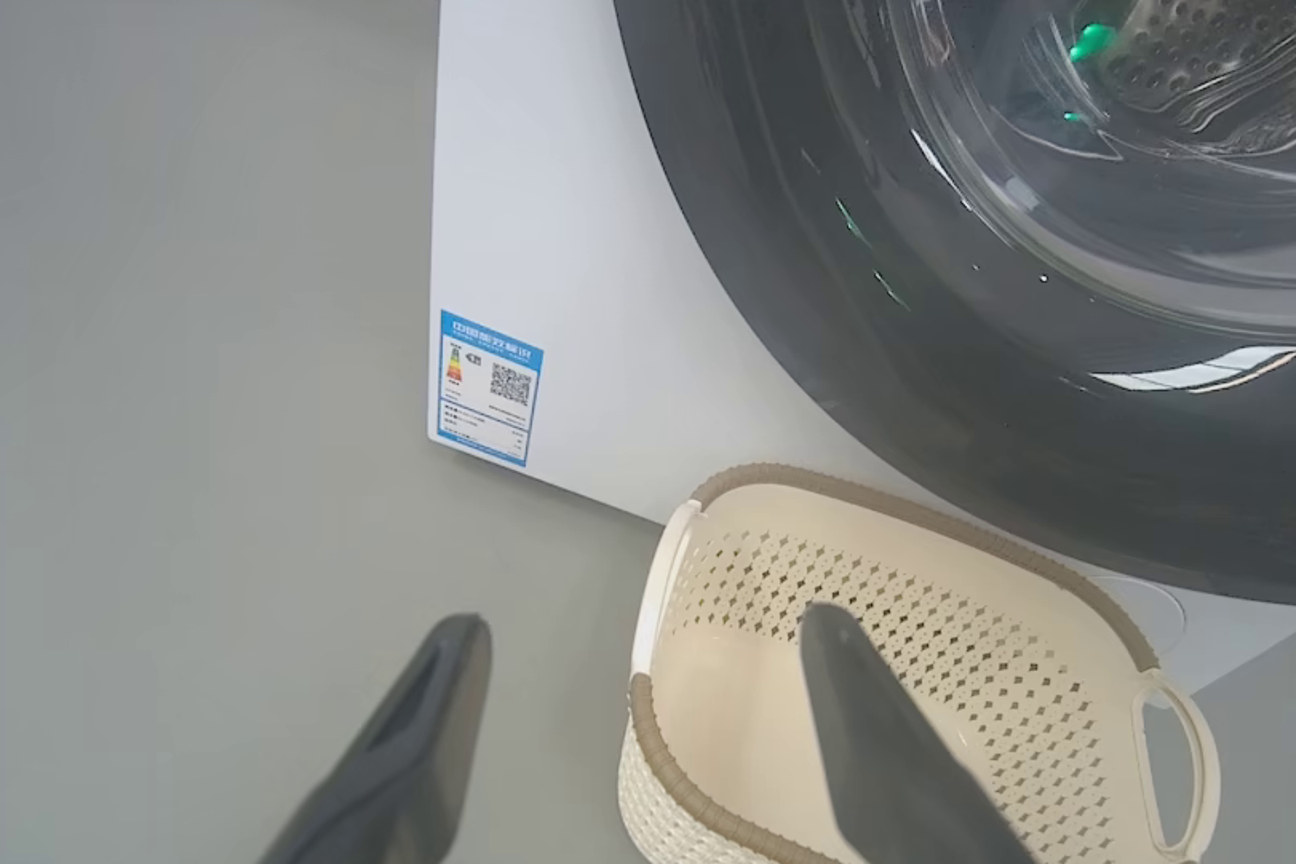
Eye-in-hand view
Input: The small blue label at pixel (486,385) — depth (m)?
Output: 0.471 meters.
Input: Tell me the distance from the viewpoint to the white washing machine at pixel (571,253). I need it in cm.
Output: 39.1 centimeters.
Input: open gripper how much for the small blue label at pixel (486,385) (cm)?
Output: 6.4 centimeters.
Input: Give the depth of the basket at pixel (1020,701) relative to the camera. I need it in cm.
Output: 47.3 centimeters.
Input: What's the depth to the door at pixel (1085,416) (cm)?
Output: 33.5 centimeters.
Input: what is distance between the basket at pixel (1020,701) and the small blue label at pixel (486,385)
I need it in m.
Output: 0.376 meters.
